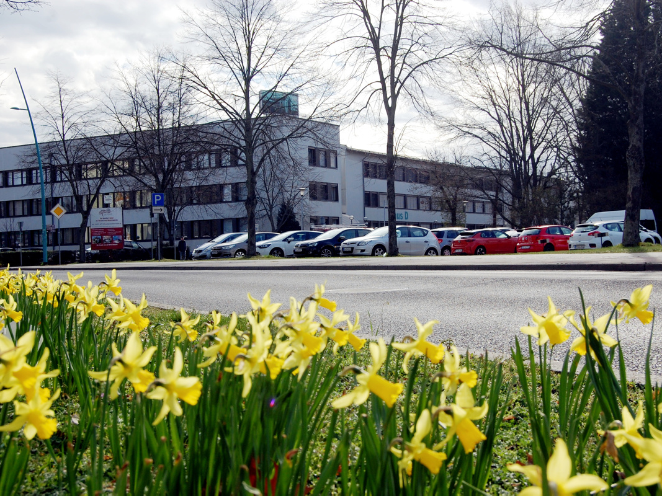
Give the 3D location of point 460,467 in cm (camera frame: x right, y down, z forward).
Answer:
(29, 50, 140)

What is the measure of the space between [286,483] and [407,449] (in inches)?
9.9

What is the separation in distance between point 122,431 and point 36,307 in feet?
6.13

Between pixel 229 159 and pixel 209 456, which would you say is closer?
pixel 209 456

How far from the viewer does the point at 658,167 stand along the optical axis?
36027 mm

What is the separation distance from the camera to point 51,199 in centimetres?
5725

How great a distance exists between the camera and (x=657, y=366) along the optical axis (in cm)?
401

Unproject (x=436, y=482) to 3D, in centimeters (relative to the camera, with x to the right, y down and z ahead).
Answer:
(23, 51, 135)

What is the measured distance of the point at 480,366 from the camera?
10.2 feet

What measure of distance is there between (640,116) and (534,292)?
1539 cm

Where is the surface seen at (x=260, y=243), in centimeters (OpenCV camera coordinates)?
(-387, -22, 3411)

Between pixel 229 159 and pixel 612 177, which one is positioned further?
pixel 229 159

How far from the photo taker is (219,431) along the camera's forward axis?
143 centimetres

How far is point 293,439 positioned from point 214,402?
8.3 inches

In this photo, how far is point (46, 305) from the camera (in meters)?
3.47

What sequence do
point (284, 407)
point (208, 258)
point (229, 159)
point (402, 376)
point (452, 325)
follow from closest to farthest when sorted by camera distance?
point (284, 407) < point (402, 376) < point (452, 325) < point (208, 258) < point (229, 159)

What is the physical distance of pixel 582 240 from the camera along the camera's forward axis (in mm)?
26228

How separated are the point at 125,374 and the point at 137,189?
164 feet

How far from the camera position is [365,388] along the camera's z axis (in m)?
1.05

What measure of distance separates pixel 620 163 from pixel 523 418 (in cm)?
3814

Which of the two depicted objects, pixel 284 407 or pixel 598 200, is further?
pixel 598 200

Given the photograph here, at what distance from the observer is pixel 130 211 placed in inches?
2369

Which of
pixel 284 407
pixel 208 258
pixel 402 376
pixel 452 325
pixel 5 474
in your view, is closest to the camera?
pixel 5 474
